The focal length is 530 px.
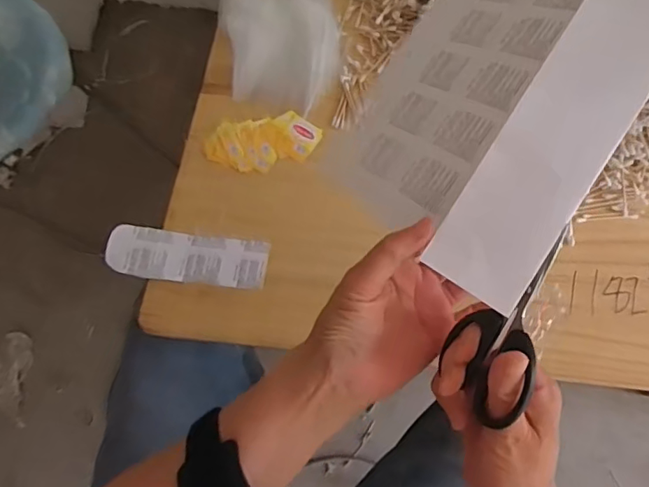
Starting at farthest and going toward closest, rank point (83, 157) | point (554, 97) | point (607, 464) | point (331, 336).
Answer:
1. point (83, 157)
2. point (607, 464)
3. point (331, 336)
4. point (554, 97)

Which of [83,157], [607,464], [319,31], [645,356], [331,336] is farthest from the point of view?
[83,157]

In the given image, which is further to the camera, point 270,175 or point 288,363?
point 270,175

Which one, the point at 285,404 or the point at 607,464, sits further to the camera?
the point at 607,464

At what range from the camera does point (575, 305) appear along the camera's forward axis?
0.535 metres

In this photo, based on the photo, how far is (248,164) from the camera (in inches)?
25.16

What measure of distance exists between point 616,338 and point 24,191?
3.861 feet

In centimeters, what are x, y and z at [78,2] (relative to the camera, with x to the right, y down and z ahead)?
(-49.7, -50.7, 121.4)

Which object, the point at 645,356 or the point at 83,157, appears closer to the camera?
the point at 645,356

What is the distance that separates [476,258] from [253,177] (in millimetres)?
397

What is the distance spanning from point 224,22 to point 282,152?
0.596ft

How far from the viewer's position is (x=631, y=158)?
525mm

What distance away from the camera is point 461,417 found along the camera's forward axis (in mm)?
310

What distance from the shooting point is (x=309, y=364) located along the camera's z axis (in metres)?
0.320

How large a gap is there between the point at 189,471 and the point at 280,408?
0.187 feet

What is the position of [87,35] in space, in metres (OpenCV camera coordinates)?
(-0.492, -0.452, 1.250)

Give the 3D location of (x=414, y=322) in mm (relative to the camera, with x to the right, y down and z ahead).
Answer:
(60, 51, 344)

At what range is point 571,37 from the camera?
26.6cm

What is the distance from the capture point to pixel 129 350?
64.2cm

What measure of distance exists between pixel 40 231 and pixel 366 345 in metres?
1.120

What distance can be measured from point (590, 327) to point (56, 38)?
0.798 metres

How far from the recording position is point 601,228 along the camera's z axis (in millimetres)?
547

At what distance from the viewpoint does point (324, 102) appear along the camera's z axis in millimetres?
634
